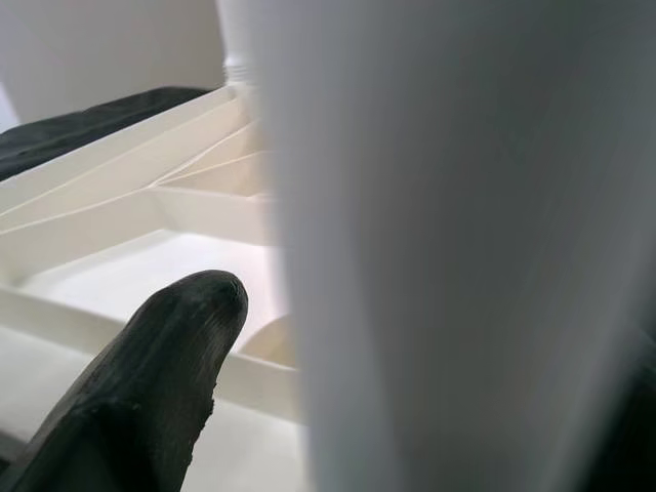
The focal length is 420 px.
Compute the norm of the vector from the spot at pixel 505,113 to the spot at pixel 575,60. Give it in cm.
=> Roughly 1.5 centimeters in a straight line.
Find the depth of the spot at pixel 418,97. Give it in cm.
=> I'd say 9.8 centimeters.
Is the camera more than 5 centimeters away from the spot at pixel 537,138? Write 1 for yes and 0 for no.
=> 1
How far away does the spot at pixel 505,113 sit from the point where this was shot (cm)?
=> 8.6 centimeters from the camera.
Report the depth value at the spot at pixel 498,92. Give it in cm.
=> It's about 8.6 centimeters away.
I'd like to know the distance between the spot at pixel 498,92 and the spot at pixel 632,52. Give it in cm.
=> Close to 2.6 centimeters.
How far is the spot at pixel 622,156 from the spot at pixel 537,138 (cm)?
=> Looks like 1.8 centimeters.
